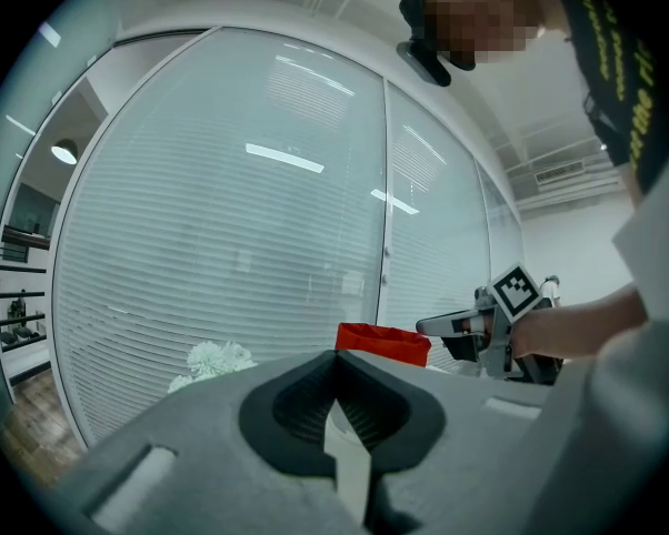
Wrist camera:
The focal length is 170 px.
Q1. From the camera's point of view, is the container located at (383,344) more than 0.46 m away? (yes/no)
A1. no

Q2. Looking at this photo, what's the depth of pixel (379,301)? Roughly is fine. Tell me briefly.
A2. From the viewpoint of this photo, pixel (379,301) is 0.52 m away.

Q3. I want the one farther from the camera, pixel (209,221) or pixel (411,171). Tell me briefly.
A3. Depth comparison of pixel (209,221) and pixel (411,171): the farther is pixel (411,171).

